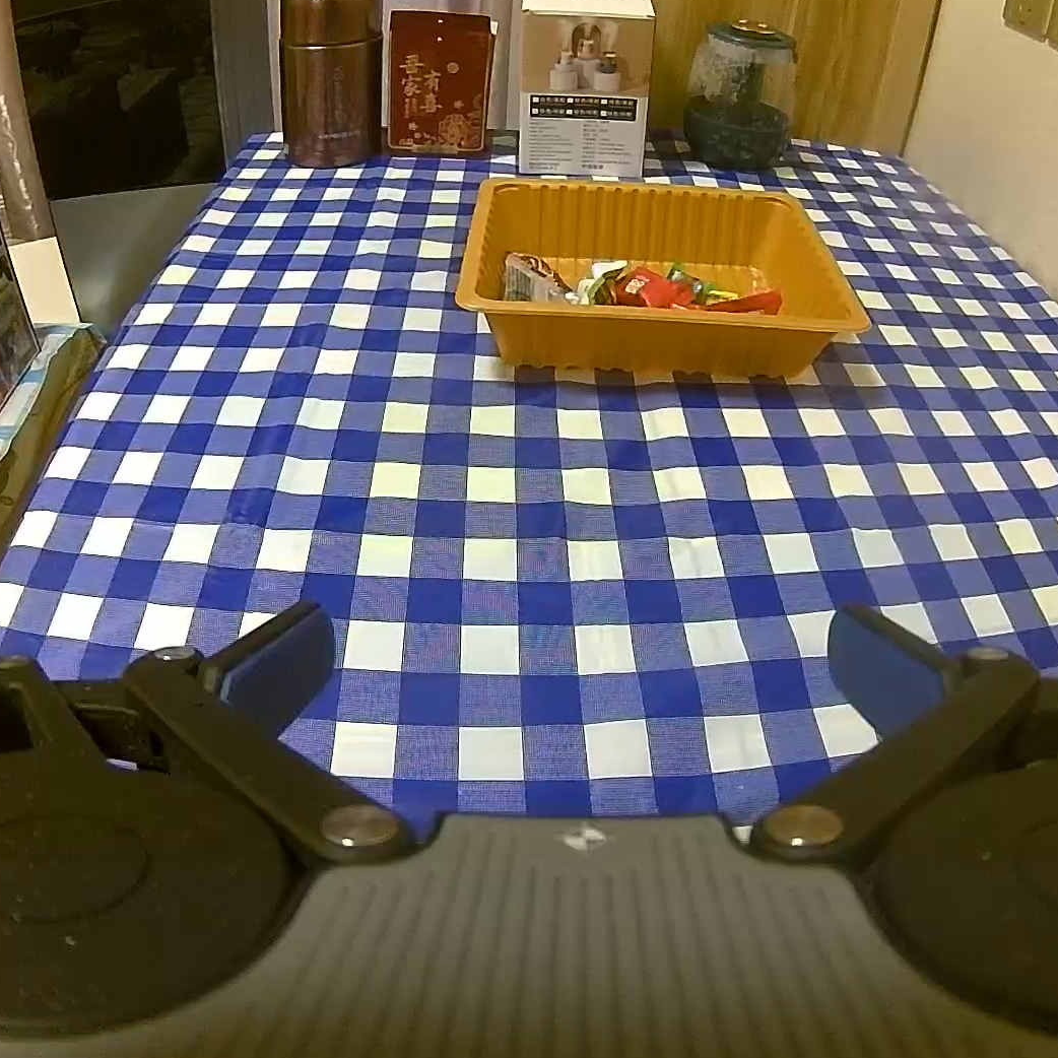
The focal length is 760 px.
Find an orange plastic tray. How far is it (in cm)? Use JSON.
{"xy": [745, 242], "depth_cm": 64.2}
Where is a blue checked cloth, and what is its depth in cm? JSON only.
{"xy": [582, 586], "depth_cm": 38.2}
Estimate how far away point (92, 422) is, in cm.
43.1
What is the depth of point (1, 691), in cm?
6.9
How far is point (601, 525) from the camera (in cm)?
41.8
